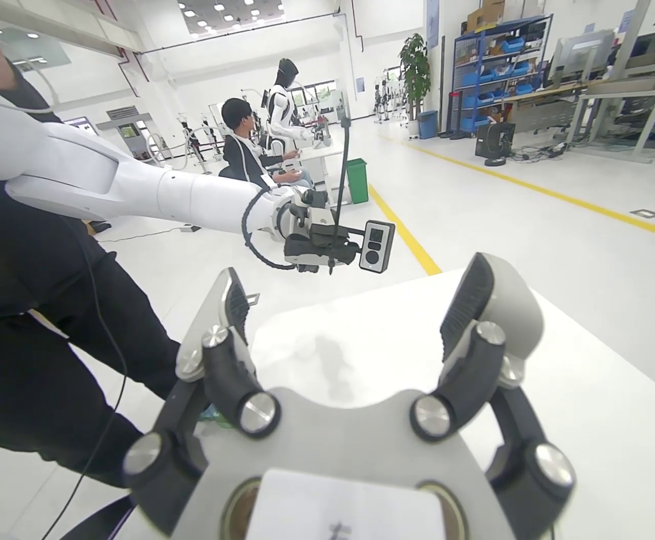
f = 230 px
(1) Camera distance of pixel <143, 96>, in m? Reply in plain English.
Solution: Pixel <143, 96> lies at roughly 4.94 meters from the camera.
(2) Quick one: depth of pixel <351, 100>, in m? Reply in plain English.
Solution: The camera is separated from pixel <351, 100> by 6.00 meters.
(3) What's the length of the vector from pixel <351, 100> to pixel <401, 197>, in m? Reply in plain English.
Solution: A string stretched from pixel <351, 100> to pixel <401, 197> would measure 4.73 meters.
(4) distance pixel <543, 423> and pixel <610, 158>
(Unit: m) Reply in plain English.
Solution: Taking depth into account, pixel <543, 423> and pixel <610, 158> are 3.80 meters apart.
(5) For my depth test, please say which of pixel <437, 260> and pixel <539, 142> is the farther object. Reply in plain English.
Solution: Checking pixel <437, 260> against pixel <539, 142>, the farther from the camera turns out to be pixel <539, 142>.
